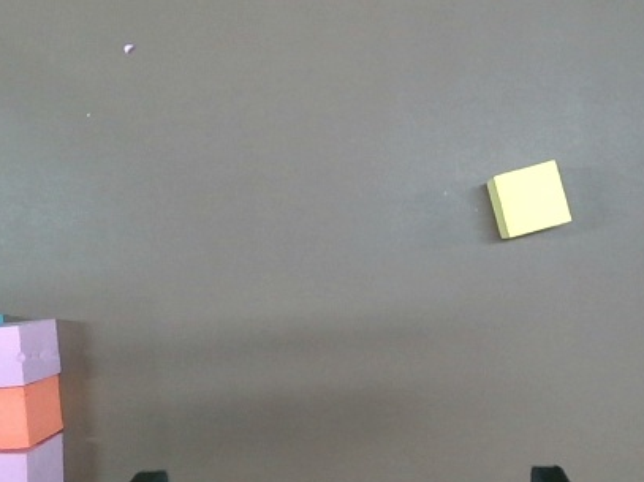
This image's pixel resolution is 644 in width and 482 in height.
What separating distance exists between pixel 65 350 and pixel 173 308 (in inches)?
5.13

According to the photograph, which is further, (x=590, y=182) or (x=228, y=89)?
(x=228, y=89)

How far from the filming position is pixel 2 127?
70.3 cm

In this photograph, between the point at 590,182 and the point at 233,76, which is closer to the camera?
the point at 590,182

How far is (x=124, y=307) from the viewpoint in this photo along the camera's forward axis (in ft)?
2.237

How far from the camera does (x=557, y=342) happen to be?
0.600 meters

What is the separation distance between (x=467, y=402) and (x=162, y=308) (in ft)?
1.107

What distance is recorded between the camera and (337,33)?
0.635 meters

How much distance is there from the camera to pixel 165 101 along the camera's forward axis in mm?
669

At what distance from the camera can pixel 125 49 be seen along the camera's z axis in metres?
0.676

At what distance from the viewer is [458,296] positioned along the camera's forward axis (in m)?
0.618

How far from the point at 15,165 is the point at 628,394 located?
693 millimetres

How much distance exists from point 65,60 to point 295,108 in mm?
254

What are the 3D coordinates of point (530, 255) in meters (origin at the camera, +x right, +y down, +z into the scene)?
(0.213, 0.015, 0.604)

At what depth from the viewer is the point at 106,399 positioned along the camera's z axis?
27.08 inches

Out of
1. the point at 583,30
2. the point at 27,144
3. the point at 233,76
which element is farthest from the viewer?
the point at 27,144

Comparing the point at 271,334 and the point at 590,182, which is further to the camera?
the point at 271,334

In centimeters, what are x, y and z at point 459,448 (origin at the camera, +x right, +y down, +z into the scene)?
(14.3, 21.6, 61.9)

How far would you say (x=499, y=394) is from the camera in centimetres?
61.1

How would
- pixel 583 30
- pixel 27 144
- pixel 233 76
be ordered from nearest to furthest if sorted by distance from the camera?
pixel 583 30 < pixel 233 76 < pixel 27 144

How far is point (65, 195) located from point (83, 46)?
0.159m

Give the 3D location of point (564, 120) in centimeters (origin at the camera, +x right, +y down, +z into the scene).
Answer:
(24.4, -12.2, 59.6)

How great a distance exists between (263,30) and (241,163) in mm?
139
